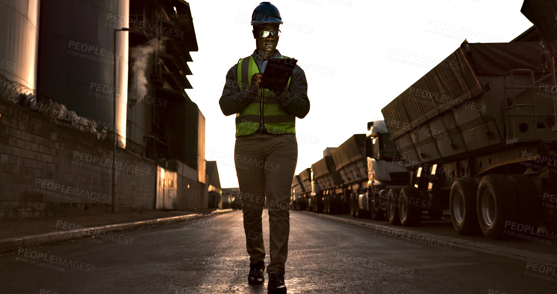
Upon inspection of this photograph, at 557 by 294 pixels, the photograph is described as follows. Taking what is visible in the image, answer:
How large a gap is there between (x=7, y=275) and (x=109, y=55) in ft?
82.6

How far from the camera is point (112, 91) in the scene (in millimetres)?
28510

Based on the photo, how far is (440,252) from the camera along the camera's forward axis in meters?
7.89

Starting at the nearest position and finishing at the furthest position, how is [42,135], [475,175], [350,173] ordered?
[475,175] → [42,135] → [350,173]

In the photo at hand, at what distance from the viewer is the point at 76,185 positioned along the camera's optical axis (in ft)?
60.5

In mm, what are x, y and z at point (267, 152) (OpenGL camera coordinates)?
(-88, -45, -4375)

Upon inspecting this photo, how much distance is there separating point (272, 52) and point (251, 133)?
2.31 ft

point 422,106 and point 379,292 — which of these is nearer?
point 379,292

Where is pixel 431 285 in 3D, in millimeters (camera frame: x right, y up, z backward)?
(1364, -1229, -4868)

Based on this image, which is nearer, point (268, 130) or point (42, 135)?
point (268, 130)

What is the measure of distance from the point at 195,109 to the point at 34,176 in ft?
141

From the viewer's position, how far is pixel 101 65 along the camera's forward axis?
27.9 m

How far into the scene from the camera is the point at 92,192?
2029 cm

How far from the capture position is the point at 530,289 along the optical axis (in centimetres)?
481

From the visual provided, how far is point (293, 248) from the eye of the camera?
27.7 feet

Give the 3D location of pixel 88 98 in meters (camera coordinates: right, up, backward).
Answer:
(-9.48, 2.42, -27.20)

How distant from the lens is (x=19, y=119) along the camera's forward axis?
13.6m

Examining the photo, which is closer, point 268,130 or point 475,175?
point 268,130

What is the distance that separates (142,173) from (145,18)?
1747cm

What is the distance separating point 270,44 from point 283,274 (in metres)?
1.85

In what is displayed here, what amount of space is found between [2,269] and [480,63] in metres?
8.38

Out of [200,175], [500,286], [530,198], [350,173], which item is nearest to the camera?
[500,286]
